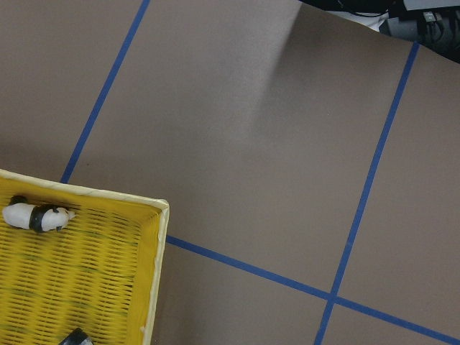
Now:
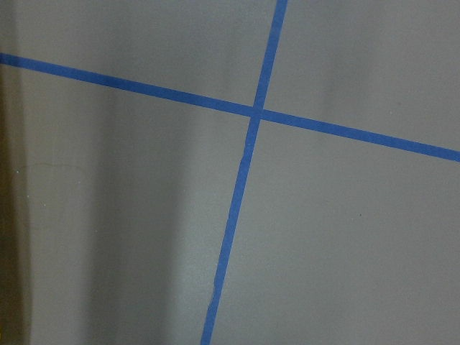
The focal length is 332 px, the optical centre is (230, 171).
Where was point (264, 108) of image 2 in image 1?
[337, 295]
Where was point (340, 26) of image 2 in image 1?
[391, 247]
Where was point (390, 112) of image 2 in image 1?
[421, 308]
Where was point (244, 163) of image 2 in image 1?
[320, 334]
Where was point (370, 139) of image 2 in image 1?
[407, 326]
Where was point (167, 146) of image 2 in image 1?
[267, 315]
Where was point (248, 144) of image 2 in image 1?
[324, 320]
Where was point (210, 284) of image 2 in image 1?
out of view
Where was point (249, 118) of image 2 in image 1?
[326, 301]
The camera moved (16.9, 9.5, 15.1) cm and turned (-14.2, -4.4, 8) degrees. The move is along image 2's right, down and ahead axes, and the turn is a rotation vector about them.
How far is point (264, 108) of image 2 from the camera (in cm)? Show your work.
In image 1: (337, 295)
Lens distortion: small
Corrected for the turn = (337, 295) rotated by (14.2, 4.4, -8) degrees = (370, 193)
Disparity in x = 370 - 264 = 106 px
Pixels from centre = 370 - 230 = 140 px
Depth = (focal length * move right - pixels from centre * move ahead) / disparity = (332 * 16.9 - 140 * 15.1) / 106 = (5610.8 - 2114) / 106 = 3496.8 / 106 = 33.0 cm
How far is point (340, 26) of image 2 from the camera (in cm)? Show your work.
In image 1: (391, 247)
Lens distortion: small
Corrected for the turn = (391, 247) rotated by (14.2, 4.4, -8) degrees = (424, 140)
Disparity in y = 140 - 26 = 114 px
Pixels from centre = 140 - 171 = -31 px
Depth = (focal length * move down - pixels from centre * move ahead) / disparity = (332 * 9.5 - (-31) * 15.1) / 114 = (3154 - (-468.1)) / 114 = 3622.1 / 114 = 31.8 cm
